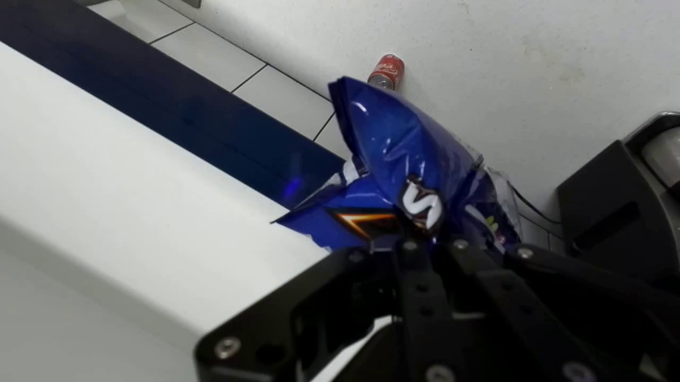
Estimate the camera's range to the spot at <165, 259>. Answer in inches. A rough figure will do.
14 inches.

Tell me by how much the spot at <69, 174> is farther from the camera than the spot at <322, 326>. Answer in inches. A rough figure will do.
8 inches.

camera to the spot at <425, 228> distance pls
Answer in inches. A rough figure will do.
6 inches.

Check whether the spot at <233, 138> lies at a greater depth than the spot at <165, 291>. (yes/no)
No.

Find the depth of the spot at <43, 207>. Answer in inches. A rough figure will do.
15 inches.

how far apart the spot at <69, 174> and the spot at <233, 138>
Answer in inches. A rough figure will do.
6 inches.

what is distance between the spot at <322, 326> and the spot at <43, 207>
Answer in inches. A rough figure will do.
15 inches.

